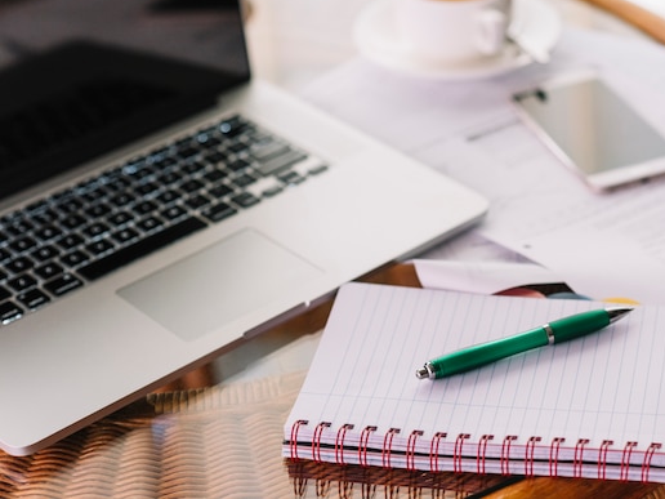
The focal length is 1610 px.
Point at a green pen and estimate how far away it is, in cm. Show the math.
Position in the image: (521, 343)
Edges: (415, 374), (632, 310)
Size in pixels = √((632 - 415)² + (374 - 310)²) = 226 px
Physical size ≈ 12.2 cm
Depth = focal length · physical size / size in pixels = 1610 · 12.2 / 226 = 86.9 cm
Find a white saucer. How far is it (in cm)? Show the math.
Position in the image: (513, 56)
Edges: (358, 45), (559, 35)
Size in pixels = √((559 - 358)² + (45 - 35)²) = 201 px
Physical size ≈ 14.5 cm
Depth = focal length · physical size / size in pixels = 1610 · 14.5 / 201 = 116.1 cm
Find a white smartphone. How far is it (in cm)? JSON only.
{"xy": [598, 134], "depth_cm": 104.6}
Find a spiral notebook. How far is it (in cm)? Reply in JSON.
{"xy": [499, 400], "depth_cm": 84.5}
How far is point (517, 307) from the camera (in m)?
0.909
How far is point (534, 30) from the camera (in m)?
1.163
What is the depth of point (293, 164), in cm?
104.2
